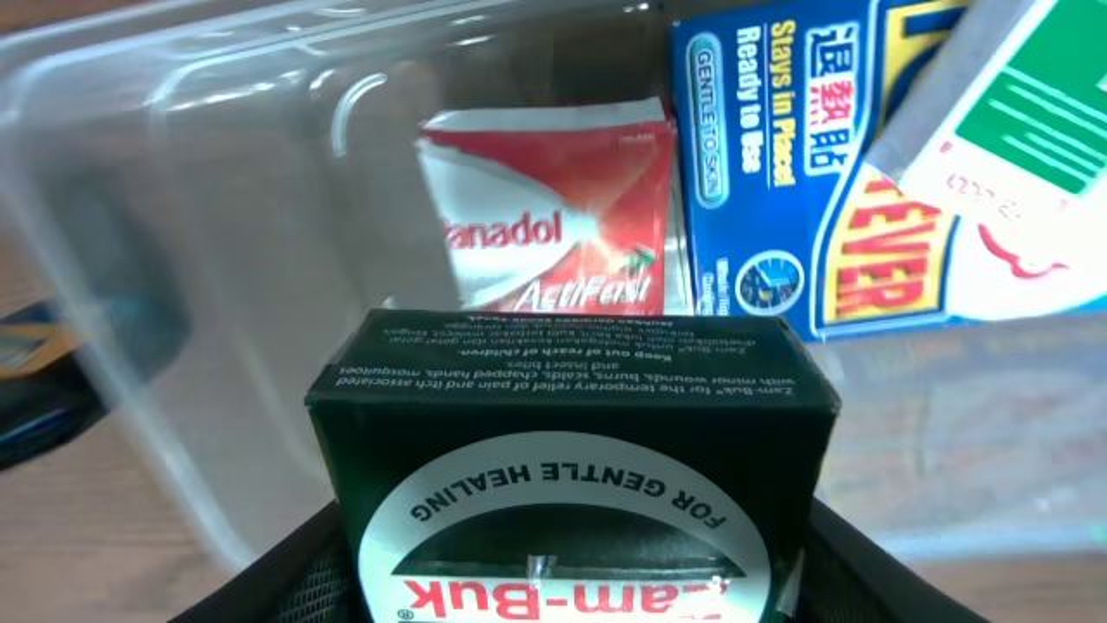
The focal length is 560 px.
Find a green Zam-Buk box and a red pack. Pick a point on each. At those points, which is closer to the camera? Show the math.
Green Zam-Buk box: pixel (575, 456), depth ≈ 6.4 cm
Red pack: pixel (547, 175), depth ≈ 15.0 cm
Comparison: 6.4 < 15.0
Closer to the camera: green Zam-Buk box
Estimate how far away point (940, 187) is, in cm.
13.1
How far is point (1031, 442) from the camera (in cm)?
22.7
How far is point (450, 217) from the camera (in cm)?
15.6
